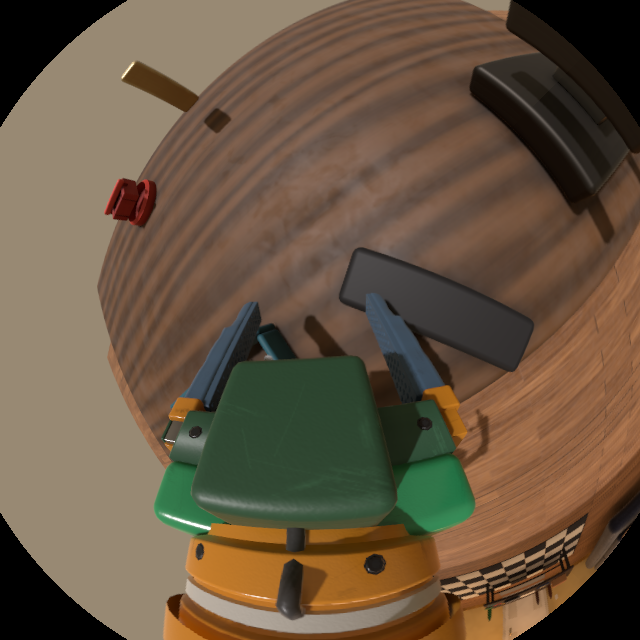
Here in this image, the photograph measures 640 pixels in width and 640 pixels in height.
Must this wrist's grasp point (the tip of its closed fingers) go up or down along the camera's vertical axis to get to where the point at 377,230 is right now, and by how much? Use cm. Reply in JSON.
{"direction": "up", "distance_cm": 7.4}

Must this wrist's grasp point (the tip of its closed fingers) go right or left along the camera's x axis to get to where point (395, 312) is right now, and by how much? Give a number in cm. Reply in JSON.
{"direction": "right", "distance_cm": 6.9}

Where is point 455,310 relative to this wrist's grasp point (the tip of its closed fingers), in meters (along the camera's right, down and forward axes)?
(0.118, 0.002, -0.004)

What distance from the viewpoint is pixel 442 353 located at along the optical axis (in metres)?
0.190

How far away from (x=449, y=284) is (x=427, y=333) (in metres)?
0.046

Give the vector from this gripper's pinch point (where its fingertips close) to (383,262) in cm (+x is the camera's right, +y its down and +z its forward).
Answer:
(5.9, -3.9, 1.1)

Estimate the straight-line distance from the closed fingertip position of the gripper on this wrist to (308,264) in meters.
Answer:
0.072

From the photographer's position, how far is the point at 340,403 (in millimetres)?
38

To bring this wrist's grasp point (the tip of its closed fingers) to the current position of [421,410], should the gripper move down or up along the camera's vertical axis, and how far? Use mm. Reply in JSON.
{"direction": "down", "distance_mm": 36}

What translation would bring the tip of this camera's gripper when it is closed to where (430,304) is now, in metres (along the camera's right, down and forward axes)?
(0.097, -0.003, 0.003)

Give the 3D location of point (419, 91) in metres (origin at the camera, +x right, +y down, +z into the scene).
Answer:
(0.116, -0.266, 0.145)

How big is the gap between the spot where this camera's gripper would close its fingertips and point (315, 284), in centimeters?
6.1

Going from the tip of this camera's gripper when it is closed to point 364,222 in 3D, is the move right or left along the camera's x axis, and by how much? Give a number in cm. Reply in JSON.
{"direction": "right", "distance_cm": 4.8}

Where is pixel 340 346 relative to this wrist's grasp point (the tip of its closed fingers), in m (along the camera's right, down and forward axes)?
(0.026, 0.036, 0.056)

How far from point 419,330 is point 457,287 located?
0.049 m

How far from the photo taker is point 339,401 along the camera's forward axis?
3.9 centimetres

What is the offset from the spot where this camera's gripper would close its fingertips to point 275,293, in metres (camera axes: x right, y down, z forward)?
(-0.043, -0.019, 0.072)

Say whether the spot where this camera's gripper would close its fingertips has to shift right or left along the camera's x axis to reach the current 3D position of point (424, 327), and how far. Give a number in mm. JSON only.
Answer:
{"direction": "right", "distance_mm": 93}

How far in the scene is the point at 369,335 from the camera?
21.3 centimetres

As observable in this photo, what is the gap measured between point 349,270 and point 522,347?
0.177 metres
